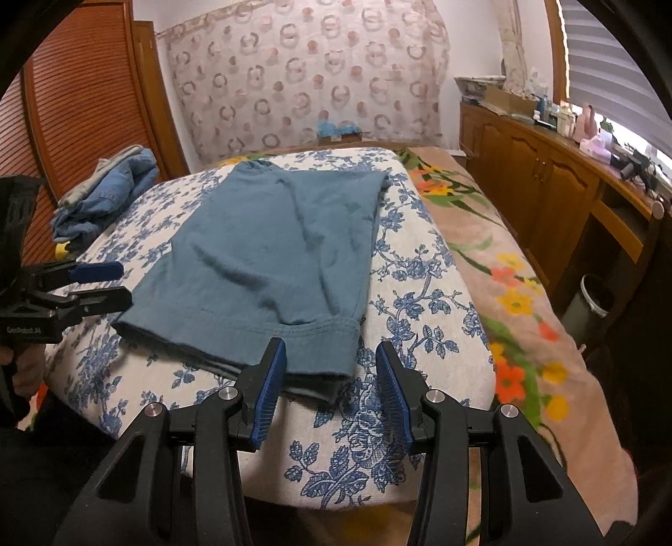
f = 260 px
i need the depth for the spot at pixel (303, 366)
Approximately 11.8 cm.
depth of the spot at pixel (381, 492)
Approximately 8.4 cm.
Give the depth of the spot at pixel (523, 322) relative to the camera.
Approximately 40.9 cm.
What is the depth value of the spot at pixel (382, 87)?
Approximately 158.0 cm.
Which object lies further away from the lens, the spot at pixel (475, 116) or the spot at pixel (473, 360)?
The spot at pixel (475, 116).
